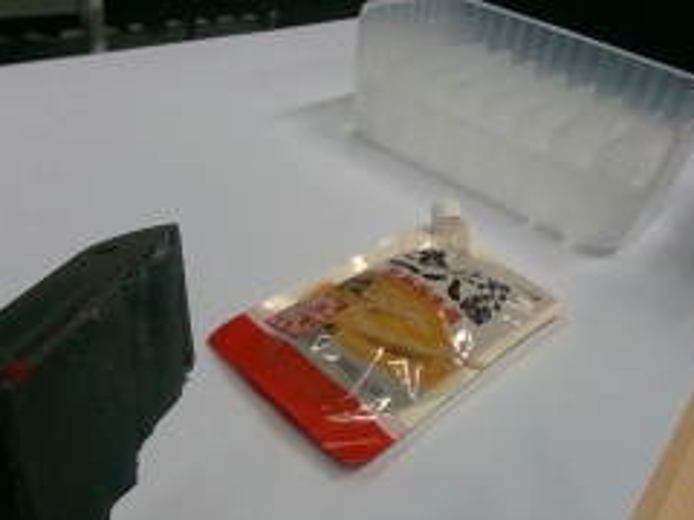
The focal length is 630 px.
Question: What's the camera depth reading for the container at (530, 111) in centimetres?
Answer: 38.0 centimetres.

Question: Assess if the point at (96, 426) is at a larger distance from the camera than the pouch at (386, 330). (yes/no)
Answer: No.

Question: Depth estimate for the point at (177, 76), please. (in centimetres)
Answer: 51.6 centimetres.

Question: How do the point at (313, 232) and the point at (420, 316) compare, which is closer to the camera?
Answer: The point at (420, 316).

Question: What depth does the camera see the point at (374, 339) at in centimetres?
Answer: 26.7 centimetres.

Question: Estimate depth: the point at (562, 226). (in centimetres)
Answer: 37.4 centimetres.

Question: The container at (530, 111) from the pouch at (386, 330), distance in centimetres?
Answer: 19.1 centimetres.

